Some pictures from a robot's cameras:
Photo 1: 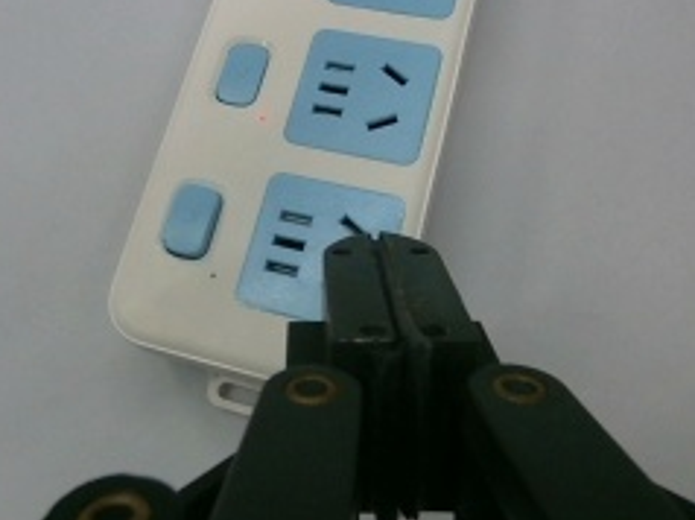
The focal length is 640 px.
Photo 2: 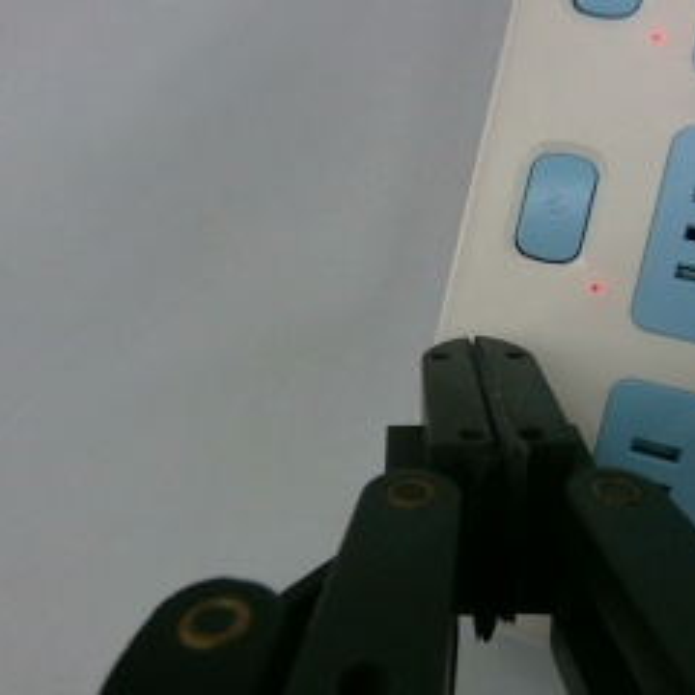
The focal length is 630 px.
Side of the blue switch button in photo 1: left.
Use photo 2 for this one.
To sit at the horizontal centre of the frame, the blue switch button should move left.
